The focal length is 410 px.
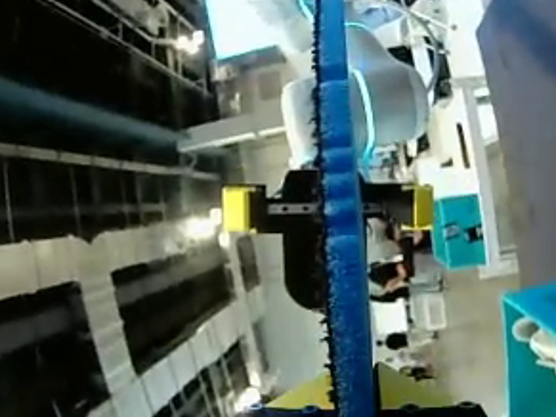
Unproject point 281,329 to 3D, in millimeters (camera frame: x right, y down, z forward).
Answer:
(19, 2598, 8463)

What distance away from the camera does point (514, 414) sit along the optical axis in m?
0.63

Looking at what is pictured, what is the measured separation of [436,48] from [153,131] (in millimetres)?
4964

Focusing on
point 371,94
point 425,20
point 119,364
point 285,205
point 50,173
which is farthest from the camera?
point 119,364

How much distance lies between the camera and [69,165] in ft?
17.24

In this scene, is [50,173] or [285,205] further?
[50,173]

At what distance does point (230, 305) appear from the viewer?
28.188 ft

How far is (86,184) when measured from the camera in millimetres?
5543

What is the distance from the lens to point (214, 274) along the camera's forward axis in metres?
8.33

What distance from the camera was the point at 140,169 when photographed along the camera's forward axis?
21.796 ft

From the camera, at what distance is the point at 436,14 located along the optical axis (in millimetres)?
3564

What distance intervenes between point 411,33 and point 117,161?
4.71 meters

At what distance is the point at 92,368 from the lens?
5143 millimetres

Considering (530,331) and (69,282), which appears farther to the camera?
(69,282)

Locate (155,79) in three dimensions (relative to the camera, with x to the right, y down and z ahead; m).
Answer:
(-2.286, -2.270, 6.830)

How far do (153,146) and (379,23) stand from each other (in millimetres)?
4667

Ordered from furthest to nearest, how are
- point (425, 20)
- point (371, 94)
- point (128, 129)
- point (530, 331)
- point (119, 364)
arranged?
point (128, 129), point (119, 364), point (425, 20), point (530, 331), point (371, 94)

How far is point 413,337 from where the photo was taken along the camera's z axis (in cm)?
732.4

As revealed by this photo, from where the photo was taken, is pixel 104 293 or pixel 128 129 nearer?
pixel 104 293

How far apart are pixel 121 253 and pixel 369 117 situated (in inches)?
247.22

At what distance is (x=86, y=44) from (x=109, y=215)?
102.17 inches

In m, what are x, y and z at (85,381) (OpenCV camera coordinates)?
(-2.882, 2.379, 4.944)

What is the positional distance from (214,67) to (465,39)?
600.8 centimetres
